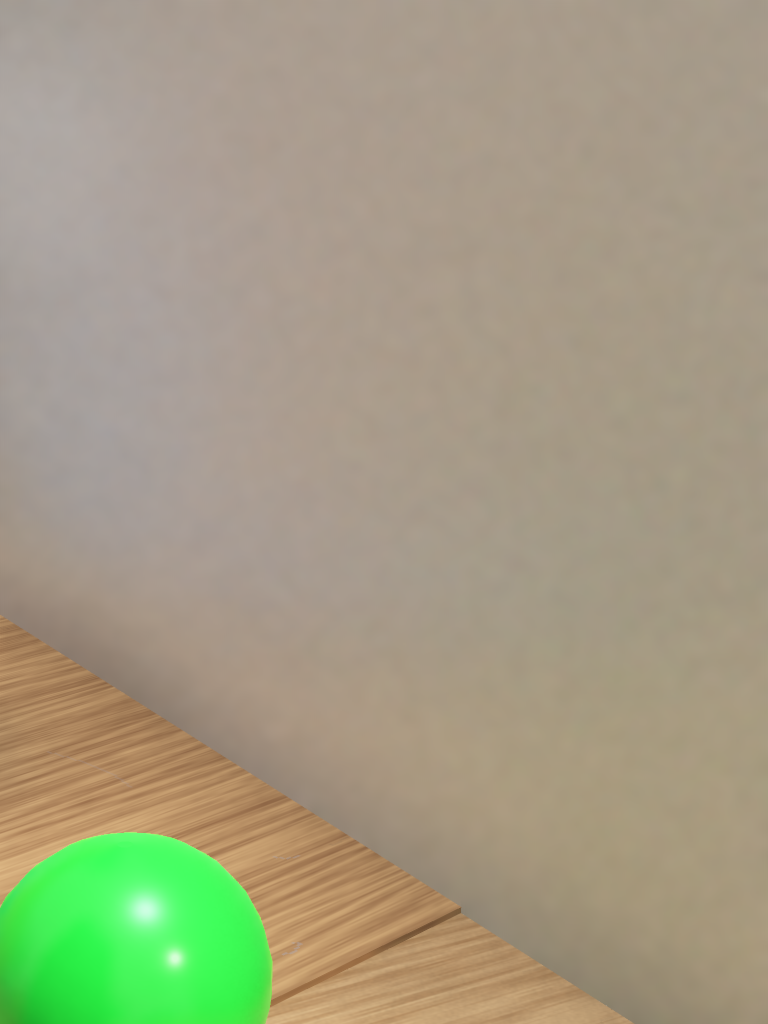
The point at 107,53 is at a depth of 38.8 cm.
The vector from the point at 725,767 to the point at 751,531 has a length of 3.5 cm.
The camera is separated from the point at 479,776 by 30.3 cm.
